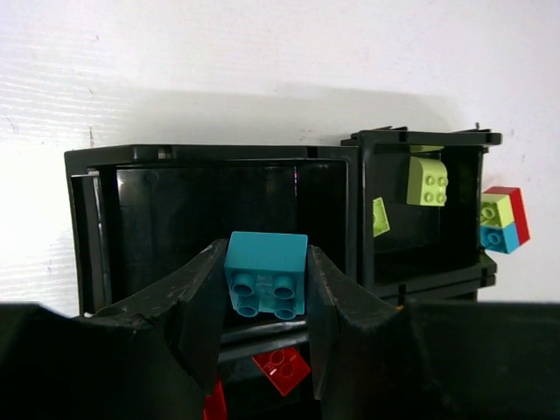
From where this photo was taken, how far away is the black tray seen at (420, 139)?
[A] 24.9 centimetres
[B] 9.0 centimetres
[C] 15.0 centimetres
[A]
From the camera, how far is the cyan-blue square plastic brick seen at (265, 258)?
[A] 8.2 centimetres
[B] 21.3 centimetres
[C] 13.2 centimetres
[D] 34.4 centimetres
[C]
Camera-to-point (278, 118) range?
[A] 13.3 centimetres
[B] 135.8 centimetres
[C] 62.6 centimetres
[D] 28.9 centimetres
[D]
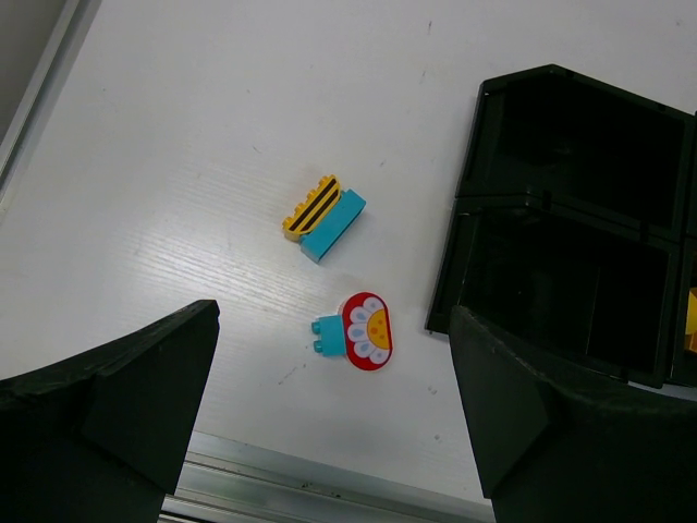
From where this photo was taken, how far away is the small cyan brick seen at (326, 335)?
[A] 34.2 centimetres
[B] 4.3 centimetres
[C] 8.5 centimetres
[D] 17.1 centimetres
[A]
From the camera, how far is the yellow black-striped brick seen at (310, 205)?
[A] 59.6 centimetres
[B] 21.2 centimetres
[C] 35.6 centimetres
[C]
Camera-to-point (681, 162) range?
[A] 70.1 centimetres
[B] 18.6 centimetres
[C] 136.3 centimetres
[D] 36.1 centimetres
[D]
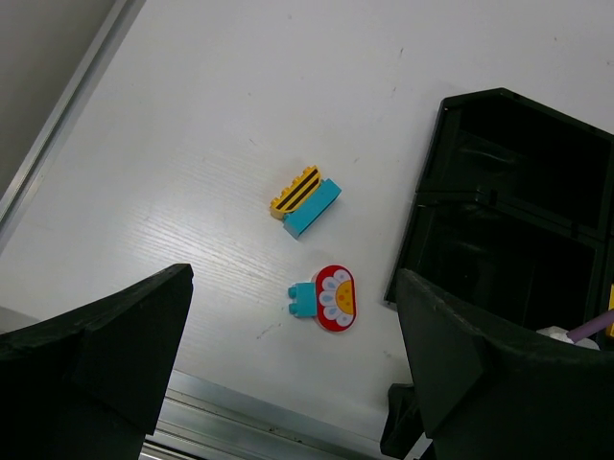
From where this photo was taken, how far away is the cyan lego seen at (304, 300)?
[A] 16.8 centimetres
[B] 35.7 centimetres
[B]
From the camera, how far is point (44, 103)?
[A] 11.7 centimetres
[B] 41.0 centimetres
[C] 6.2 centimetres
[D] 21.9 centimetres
[B]
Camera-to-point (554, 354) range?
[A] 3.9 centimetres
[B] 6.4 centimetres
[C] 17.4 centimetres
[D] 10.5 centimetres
[B]
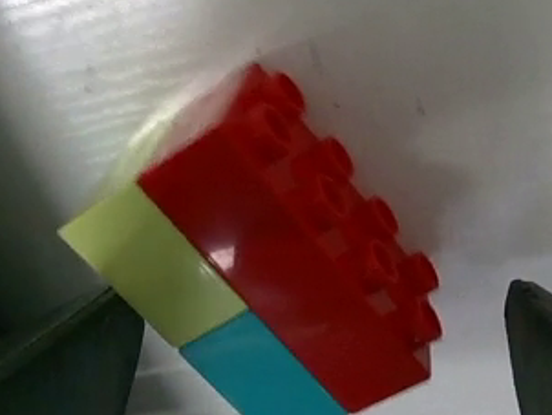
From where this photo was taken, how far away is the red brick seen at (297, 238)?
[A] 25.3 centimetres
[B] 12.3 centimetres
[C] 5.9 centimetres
[B]
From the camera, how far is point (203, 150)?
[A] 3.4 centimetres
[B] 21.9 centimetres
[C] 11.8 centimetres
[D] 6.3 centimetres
[C]
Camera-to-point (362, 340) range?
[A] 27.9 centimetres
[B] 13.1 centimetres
[B]
